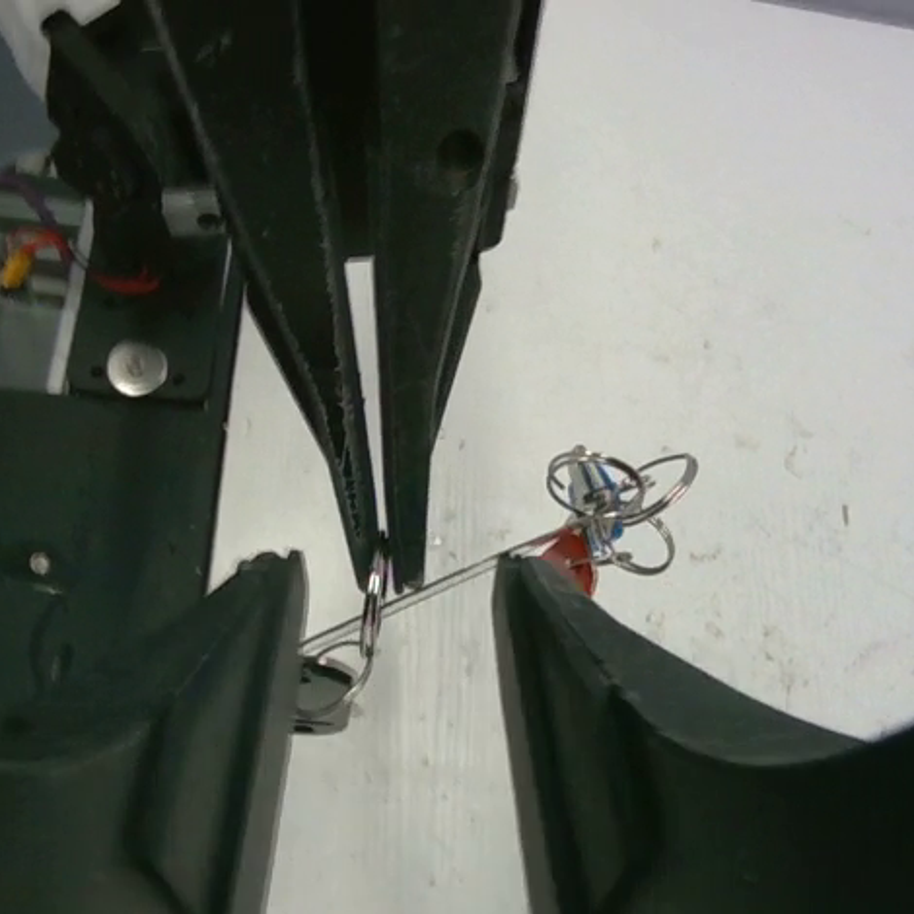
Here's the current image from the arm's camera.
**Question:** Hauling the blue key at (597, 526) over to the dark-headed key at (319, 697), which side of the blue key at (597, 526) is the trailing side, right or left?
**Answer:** right

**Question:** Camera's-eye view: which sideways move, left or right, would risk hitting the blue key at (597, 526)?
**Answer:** right

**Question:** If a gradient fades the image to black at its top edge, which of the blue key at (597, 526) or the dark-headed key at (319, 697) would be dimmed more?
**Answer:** the blue key

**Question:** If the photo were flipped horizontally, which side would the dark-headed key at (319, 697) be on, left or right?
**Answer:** right

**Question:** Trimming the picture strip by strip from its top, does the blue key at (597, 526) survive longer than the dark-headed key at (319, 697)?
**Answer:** no

